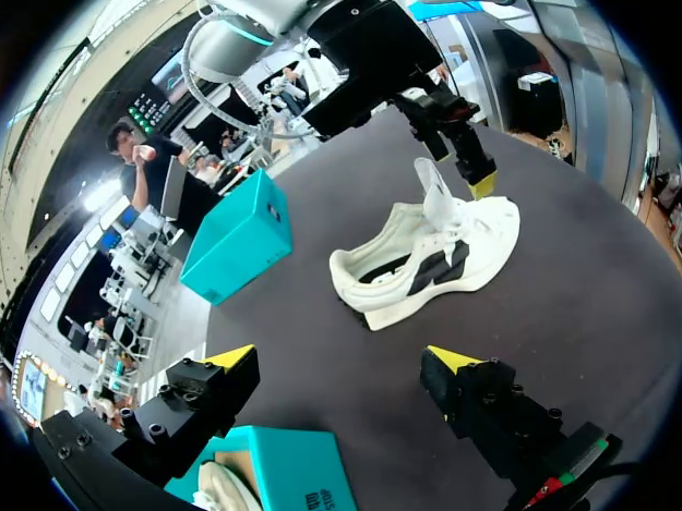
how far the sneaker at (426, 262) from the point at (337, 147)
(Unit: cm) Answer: about 78.1 centimetres
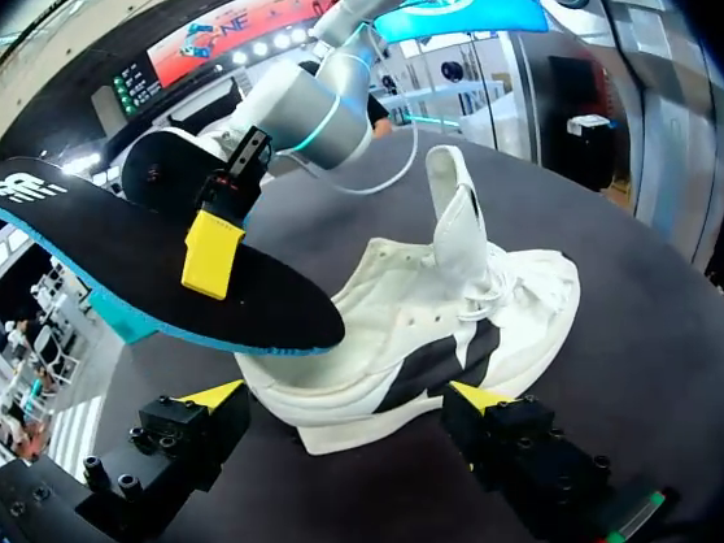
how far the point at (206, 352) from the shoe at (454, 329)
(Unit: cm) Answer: about 33.3 centimetres
